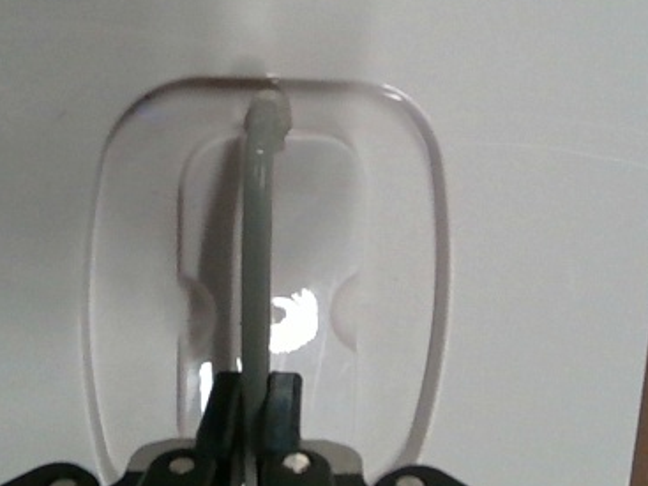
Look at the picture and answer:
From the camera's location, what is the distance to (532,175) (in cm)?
20.6

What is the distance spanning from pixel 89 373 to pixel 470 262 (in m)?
0.111

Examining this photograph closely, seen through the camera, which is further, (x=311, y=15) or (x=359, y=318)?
(x=359, y=318)

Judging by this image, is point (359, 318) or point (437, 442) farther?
point (437, 442)

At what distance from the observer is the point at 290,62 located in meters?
0.169

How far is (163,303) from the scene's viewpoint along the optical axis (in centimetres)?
17.3

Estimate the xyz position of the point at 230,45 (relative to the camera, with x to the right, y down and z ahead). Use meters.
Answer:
(-0.023, -0.049, 0.164)

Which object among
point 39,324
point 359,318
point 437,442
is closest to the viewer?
point 39,324

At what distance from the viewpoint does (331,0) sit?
16.8 cm

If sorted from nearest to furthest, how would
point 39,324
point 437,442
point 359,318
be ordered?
point 39,324 → point 359,318 → point 437,442

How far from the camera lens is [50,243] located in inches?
6.61

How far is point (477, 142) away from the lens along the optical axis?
0.196m

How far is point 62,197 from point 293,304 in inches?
2.57

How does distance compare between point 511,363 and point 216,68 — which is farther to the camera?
point 511,363

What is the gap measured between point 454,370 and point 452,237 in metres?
0.041

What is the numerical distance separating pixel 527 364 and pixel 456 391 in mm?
27

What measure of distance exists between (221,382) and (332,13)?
0.307 feet

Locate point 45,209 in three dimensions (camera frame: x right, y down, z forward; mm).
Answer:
(-69, -8, 166)

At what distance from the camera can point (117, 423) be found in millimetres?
181

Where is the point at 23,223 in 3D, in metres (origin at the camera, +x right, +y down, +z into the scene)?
(-0.074, -0.005, 0.166)

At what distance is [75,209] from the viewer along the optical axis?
0.167 m

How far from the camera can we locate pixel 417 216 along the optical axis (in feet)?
0.637

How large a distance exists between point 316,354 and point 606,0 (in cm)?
13.6
